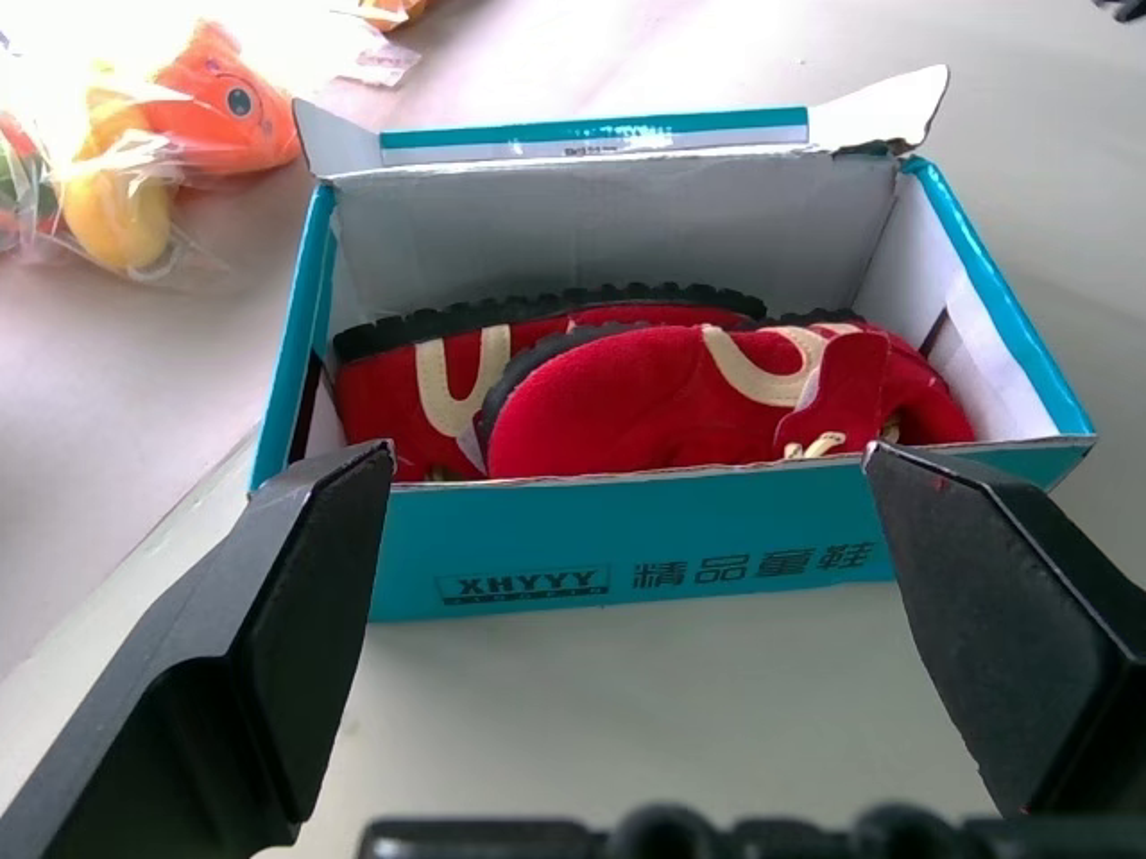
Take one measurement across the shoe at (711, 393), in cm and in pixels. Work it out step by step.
Actual span ≈ 14.3 cm
Endpoints: (484, 409), (939, 377)
Apparent span = √((939 − 484)² + (409 − 377)²) = 456 px
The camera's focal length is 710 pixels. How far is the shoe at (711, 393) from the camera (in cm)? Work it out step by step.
Depth = focal length × actual span / apparent span = 710 × 14.3 / 456 = 22.3 cm
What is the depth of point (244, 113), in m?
0.342
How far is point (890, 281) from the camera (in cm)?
26.0
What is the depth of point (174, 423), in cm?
29.1
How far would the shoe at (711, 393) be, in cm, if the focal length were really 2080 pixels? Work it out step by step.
Depth = focal length × actual span / apparent span = 2080 × 14.3 / 456 = 65.2 cm
